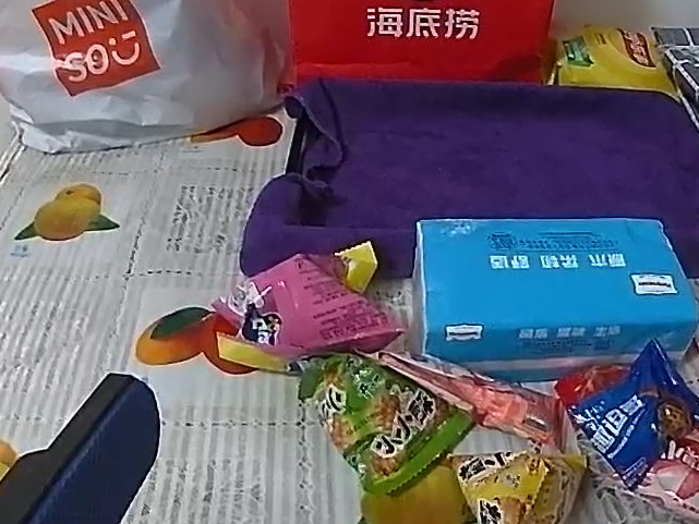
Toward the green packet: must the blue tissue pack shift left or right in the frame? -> left
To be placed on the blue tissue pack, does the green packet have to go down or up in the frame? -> up
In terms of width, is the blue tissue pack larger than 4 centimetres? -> Yes
